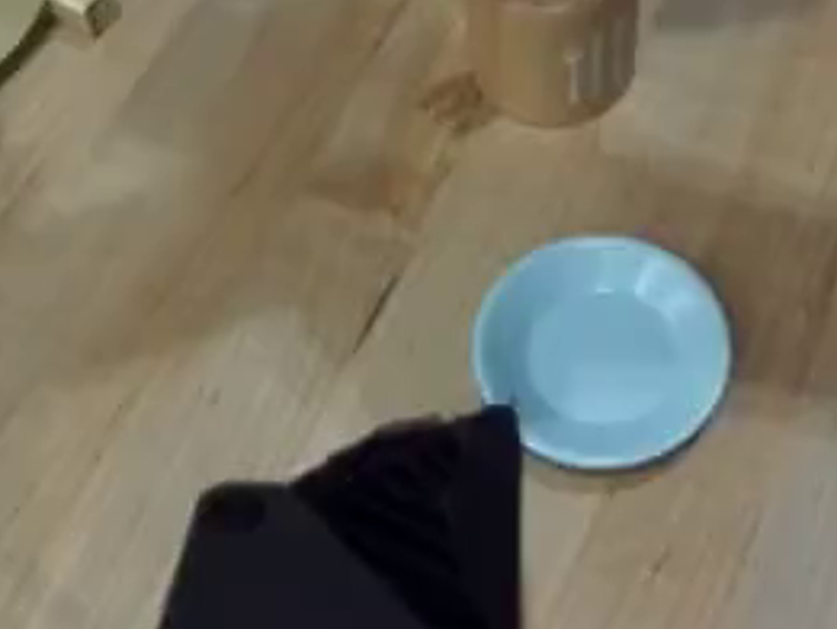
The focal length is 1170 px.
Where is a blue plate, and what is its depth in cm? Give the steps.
Location: (601, 322)
Opposite edges: (473, 353), (729, 353)
Size in the image = 729 − 473 = 256 px
Actual size ≈ 7.8 cm
Depth = focal length × actual size ÷ size in the image = 1170 × 7.8 ÷ 256 = 35.6 cm
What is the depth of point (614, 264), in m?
0.373
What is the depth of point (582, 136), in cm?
40.7
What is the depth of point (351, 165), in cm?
40.4
